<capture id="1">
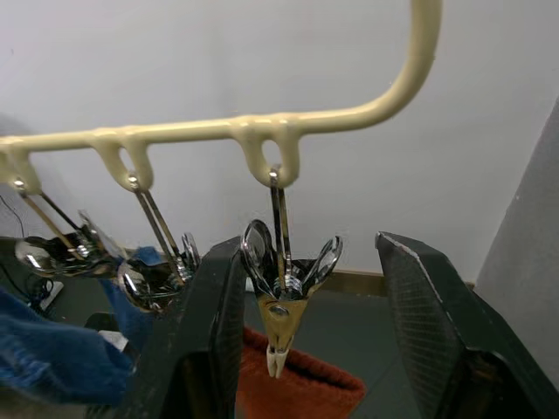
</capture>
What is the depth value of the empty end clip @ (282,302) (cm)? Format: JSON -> {"answer_cm": 11.0}
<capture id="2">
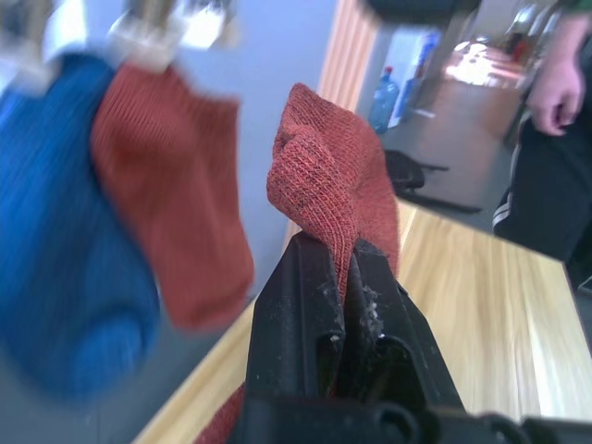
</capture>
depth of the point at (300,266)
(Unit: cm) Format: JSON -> {"answer_cm": 7.1}
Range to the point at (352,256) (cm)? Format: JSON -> {"answer_cm": 7.8}
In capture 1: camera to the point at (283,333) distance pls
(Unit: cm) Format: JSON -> {"answer_cm": 12.3}
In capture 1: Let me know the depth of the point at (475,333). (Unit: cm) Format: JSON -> {"answer_cm": 6.1}
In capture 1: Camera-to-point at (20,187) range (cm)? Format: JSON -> {"answer_cm": 12.1}
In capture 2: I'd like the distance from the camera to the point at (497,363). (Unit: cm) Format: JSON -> {"answer_cm": 28.5}
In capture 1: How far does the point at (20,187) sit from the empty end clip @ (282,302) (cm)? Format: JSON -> {"answer_cm": 10.3}
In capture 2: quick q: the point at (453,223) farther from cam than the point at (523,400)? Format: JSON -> {"answer": true}
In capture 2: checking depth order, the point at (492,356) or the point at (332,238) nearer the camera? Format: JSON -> {"answer": "point at (332,238)"}
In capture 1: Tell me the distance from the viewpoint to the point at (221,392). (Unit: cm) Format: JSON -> {"answer_cm": 6.5}
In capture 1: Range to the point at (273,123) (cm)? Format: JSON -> {"answer_cm": 8.8}
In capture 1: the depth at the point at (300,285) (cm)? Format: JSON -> {"answer_cm": 10.8}
